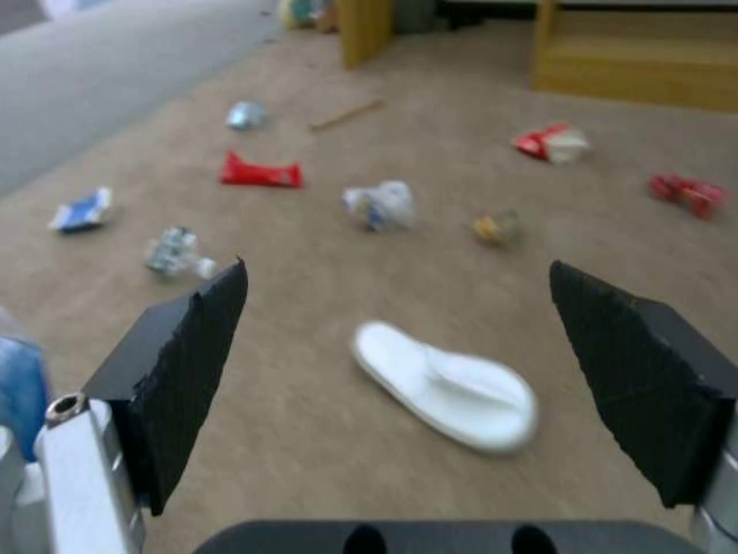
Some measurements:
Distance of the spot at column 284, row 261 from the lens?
~75.6 centimeters.

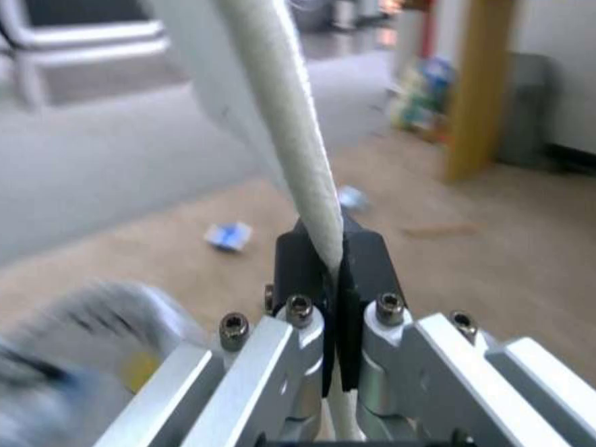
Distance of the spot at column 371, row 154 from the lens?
~172.5 centimeters.

